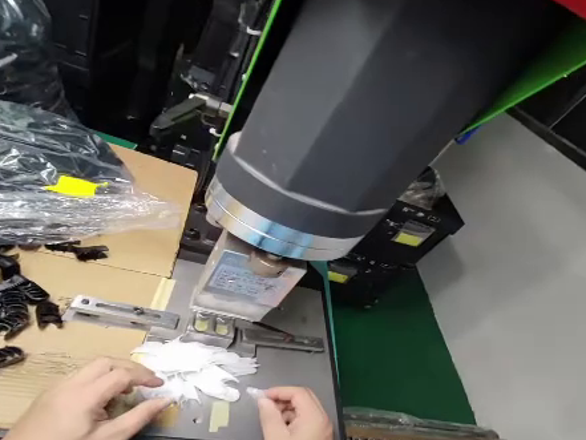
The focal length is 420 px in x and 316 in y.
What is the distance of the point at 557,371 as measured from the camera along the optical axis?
5.107 feet

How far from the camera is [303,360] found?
559 millimetres

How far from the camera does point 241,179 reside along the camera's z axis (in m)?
0.328

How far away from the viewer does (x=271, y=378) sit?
1.651 ft

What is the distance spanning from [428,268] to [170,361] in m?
2.443

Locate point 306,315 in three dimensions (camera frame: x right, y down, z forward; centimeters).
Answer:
(2.3, 20.8, 67.9)

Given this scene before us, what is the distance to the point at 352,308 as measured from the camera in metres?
1.930

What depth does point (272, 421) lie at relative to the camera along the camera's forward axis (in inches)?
14.90

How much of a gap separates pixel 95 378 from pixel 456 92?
38.9cm

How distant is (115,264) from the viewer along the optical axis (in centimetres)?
63.8

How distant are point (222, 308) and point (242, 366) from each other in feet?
0.421

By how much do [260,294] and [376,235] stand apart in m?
1.336

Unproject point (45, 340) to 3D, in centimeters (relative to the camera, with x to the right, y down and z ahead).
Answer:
(-27.7, 17.6, 45.2)

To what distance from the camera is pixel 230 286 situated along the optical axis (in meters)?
0.417

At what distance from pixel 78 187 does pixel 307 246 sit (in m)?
0.392

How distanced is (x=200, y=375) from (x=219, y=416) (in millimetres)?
66

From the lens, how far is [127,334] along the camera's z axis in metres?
0.497

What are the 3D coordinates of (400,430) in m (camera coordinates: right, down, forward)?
(0.225, 0.575, 0.767)
